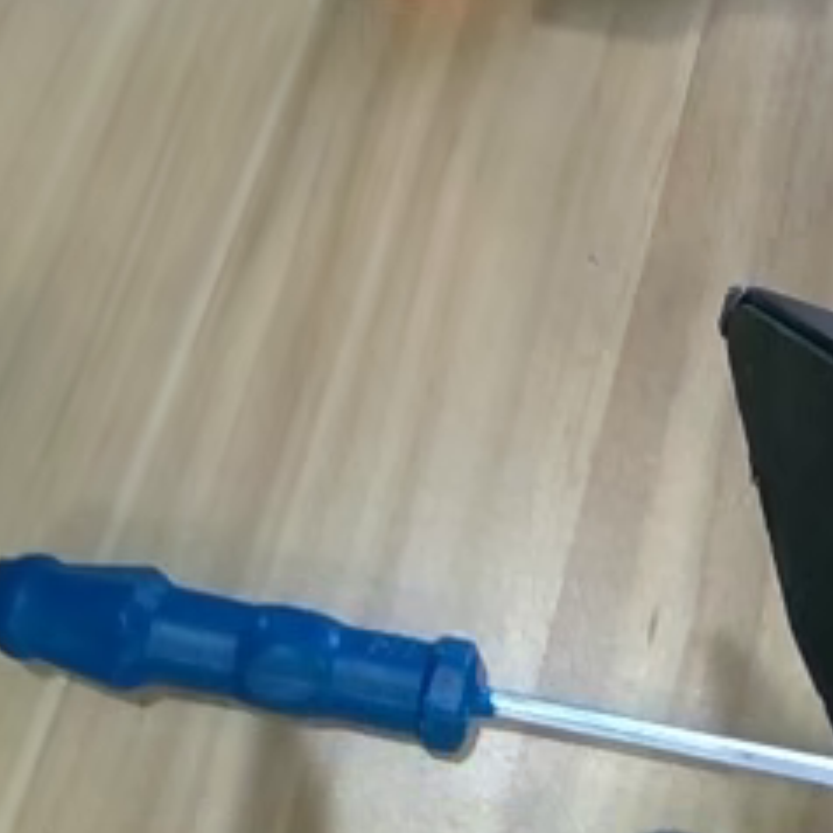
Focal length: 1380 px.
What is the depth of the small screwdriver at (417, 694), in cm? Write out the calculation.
True size: about 1.9 cm
Edges: (408, 744), (429, 638)
Apparent size = sqrt((429 - 408)^2 + (744 - 638)^2) = 108 px
Distance from the camera = focal length * true size / apparent size = 1380 * 1.9 / 108 = 24.3 cm
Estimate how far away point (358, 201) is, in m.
0.285
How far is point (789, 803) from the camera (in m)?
0.225
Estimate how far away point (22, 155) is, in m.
0.303
